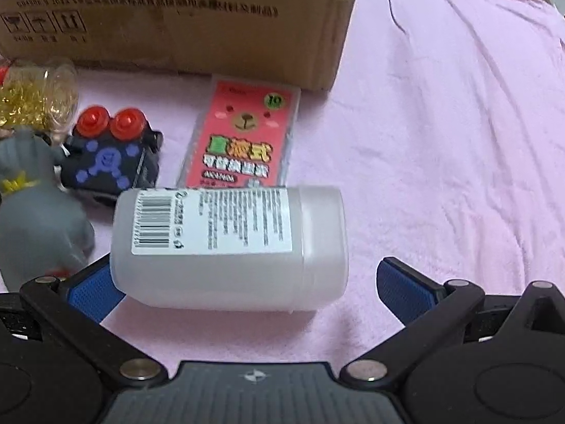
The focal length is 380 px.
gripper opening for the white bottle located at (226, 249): 44mm
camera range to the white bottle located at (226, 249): 126mm
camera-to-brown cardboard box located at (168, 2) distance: 183mm
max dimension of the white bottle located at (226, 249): 83mm
